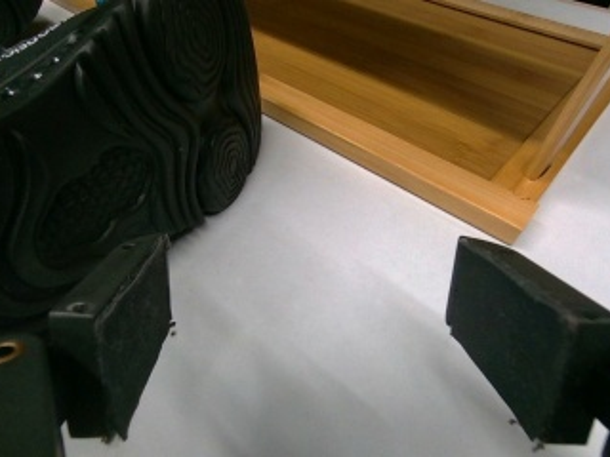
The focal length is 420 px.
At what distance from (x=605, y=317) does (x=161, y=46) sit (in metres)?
0.121

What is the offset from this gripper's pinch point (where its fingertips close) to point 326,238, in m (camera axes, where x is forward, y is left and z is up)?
(0.058, -0.010, 0.002)

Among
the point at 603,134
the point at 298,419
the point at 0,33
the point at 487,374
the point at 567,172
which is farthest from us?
the point at 0,33

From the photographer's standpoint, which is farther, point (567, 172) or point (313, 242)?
point (567, 172)

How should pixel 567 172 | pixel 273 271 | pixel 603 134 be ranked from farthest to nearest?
pixel 603 134 → pixel 567 172 → pixel 273 271

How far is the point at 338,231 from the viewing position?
6.84 inches

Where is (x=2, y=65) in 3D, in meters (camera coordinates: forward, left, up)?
(0.113, 0.089, 0.048)

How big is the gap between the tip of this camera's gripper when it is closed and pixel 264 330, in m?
0.042

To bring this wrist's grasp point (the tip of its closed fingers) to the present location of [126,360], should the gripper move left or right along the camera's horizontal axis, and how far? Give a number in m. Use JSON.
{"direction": "left", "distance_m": 0.029}

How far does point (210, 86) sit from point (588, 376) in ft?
0.425

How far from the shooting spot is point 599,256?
0.576 ft

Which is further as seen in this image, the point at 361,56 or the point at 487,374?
the point at 361,56

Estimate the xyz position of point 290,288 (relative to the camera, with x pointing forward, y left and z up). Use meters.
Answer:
(0.153, 0.006, -0.022)

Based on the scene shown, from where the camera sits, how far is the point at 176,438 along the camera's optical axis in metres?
0.115

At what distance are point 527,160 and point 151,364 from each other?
190mm

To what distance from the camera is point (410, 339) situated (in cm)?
14.3

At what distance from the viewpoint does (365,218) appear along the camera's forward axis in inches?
7.10

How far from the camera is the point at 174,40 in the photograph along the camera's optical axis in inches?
4.78

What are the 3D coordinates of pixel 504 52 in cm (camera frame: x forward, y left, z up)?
(28.7, -13.2, 11.7)

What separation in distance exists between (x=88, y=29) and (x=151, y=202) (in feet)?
0.176

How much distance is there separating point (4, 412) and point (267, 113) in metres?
0.200

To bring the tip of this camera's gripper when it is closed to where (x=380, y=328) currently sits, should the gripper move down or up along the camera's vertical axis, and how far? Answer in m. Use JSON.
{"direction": "down", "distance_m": 0.028}

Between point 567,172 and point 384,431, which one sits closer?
point 384,431

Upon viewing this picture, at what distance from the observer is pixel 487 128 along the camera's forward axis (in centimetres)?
22.4

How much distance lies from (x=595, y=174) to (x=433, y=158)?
0.082 m

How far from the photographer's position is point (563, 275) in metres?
0.167

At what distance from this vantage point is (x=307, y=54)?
0.269 meters
